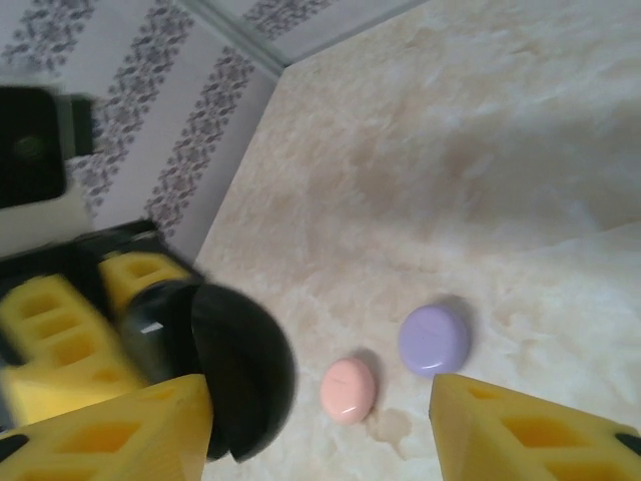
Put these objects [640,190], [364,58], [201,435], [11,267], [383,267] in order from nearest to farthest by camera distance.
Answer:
[201,435] < [11,267] < [640,190] < [383,267] < [364,58]

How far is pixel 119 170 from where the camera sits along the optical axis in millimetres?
680

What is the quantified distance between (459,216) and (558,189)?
0.231ft

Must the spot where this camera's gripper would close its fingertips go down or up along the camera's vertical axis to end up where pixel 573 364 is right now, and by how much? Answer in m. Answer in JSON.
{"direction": "down", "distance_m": 0.028}

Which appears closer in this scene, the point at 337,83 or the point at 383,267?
the point at 383,267

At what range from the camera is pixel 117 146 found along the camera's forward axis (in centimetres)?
67.3

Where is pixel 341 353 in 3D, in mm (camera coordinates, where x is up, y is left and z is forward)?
(-93, -17, 339)

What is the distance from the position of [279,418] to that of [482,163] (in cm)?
26.7

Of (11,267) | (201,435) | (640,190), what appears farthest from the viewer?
(640,190)

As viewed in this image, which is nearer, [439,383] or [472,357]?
[439,383]

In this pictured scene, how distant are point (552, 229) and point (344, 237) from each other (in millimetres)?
197

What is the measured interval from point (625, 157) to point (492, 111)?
4.45 inches

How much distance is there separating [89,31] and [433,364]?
0.72 m

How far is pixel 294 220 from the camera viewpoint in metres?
0.49

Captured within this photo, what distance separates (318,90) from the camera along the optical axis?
23.12 inches

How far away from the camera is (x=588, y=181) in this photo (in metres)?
0.24

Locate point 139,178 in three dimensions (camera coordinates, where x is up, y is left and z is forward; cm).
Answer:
(11.7, 32.3, 69.9)

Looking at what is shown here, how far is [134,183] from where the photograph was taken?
27.41 inches

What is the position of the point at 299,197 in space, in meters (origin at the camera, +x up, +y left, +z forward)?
(0.059, 0.026, 0.501)

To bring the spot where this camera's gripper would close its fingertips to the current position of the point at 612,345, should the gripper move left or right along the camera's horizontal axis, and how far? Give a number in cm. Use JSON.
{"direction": "right", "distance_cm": 14.6}

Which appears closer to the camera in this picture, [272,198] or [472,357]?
[472,357]

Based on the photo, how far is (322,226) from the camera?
0.44m

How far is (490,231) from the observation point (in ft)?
0.90

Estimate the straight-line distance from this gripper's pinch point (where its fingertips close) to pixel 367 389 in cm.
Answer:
20.7

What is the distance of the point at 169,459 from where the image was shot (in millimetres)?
70

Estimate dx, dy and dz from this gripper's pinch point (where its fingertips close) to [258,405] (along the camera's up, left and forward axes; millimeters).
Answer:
(-4, 16, 3)

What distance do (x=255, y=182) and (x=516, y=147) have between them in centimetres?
42.5
